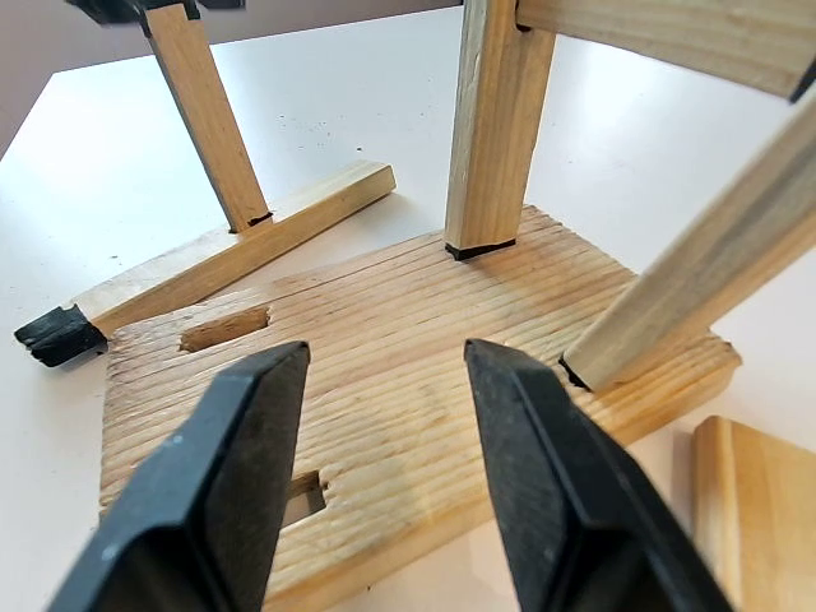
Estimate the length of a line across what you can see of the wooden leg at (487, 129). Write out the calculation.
Actual span: about 3.6 cm
Endpoints: (455, 126), (536, 134)
Apparent span = sqrt((536 - 455)^2 + (134 - 126)^2) = 81 px
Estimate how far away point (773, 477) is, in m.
0.121
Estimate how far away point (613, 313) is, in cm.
12.1
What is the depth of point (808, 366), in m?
0.169
